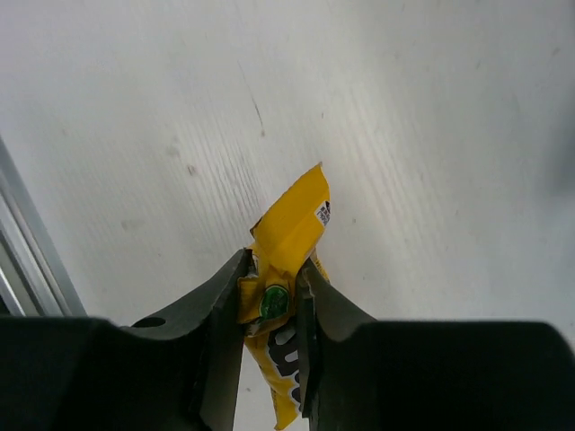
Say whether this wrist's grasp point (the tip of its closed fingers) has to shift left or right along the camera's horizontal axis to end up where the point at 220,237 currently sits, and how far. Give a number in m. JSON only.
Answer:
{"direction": "left", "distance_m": 0.034}

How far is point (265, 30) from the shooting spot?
0.183 m

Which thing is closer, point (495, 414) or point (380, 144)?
point (495, 414)

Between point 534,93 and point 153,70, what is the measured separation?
0.663 ft

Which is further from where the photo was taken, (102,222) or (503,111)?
(102,222)

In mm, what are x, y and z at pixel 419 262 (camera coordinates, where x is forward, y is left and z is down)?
(204, -76, 24)

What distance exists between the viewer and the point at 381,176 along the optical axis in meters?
0.195

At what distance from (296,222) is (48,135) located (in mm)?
172

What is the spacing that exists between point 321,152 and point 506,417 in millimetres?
175

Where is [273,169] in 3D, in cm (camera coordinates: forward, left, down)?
(19.9, 0.8, -2.9)

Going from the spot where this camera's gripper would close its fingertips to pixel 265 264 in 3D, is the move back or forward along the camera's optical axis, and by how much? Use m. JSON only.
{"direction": "back", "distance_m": 0.031}

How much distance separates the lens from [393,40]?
0.179 meters

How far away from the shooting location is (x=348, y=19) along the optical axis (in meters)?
0.179

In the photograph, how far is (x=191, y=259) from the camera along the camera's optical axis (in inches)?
8.45

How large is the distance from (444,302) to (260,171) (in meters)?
0.133

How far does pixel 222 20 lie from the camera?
7.21 inches

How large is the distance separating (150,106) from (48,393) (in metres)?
0.193

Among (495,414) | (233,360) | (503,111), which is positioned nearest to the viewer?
(495,414)

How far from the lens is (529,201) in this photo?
19.1cm

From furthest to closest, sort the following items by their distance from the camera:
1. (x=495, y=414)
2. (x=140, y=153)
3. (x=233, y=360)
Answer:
(x=140, y=153) > (x=233, y=360) > (x=495, y=414)

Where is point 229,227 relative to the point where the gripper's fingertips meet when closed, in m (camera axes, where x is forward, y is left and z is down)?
(0.059, 0.028, -0.013)

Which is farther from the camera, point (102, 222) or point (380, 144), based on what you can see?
point (102, 222)

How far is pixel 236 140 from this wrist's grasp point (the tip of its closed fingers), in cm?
8.1

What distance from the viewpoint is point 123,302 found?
22.5 centimetres

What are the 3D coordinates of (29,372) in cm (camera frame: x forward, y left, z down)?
(3.0, 2.2, 1.3)

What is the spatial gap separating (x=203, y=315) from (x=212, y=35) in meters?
0.161

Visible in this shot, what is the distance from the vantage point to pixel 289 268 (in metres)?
0.118
